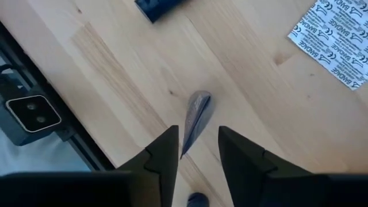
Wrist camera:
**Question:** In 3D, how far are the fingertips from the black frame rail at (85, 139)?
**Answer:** About 0.197 meters.

